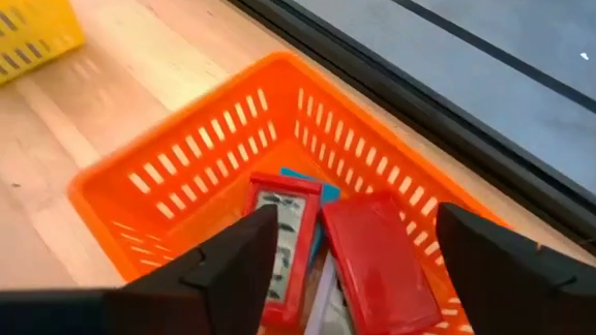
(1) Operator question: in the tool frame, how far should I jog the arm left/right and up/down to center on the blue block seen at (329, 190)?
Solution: 0.011 metres left; 0.021 metres down
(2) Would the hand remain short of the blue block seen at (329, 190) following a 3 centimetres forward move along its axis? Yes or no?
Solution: Yes
